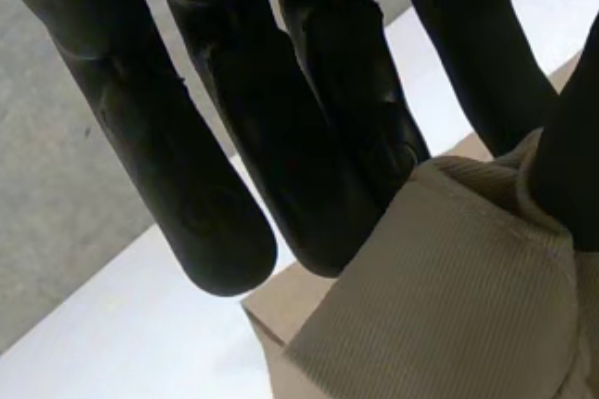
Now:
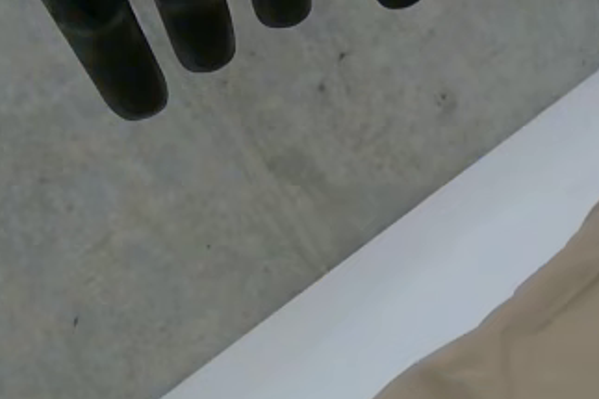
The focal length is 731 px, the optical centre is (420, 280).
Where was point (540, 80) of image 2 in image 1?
out of view
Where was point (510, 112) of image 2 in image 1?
out of view
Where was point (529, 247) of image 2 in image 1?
[536, 52]
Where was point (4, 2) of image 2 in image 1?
out of view
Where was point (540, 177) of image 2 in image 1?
out of view
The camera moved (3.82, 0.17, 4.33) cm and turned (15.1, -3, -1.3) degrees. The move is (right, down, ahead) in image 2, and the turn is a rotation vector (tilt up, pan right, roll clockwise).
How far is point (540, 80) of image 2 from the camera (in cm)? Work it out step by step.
In image 1: out of view, so can't triangulate
Estimated depth ≈ 83.1 cm
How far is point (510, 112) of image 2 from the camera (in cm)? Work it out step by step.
In image 1: out of view, so can't triangulate
Estimated depth ≈ 81.6 cm
